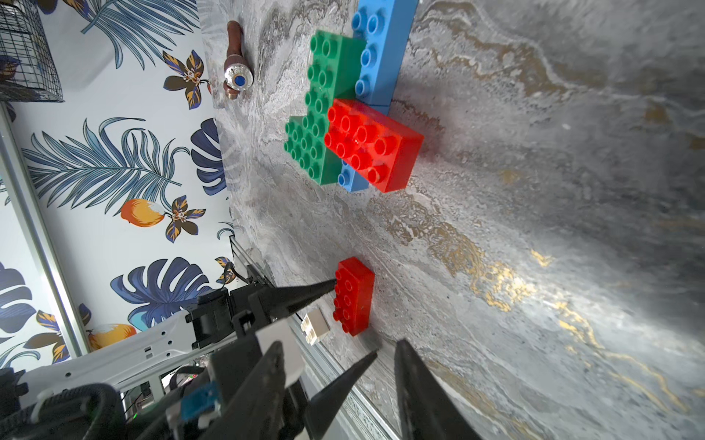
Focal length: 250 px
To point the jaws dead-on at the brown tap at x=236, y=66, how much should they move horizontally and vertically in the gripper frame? You'd move 0.15m left and 0.11m up.
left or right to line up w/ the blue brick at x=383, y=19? Right for the blue brick at x=383, y=19.
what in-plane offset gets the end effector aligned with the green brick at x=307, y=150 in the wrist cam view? Just 0.03m left and 0.04m up.
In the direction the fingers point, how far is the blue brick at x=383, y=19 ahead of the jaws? Estimated 0.11m.
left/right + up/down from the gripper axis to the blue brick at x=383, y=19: The gripper should go 0.02m right and 0.12m up.
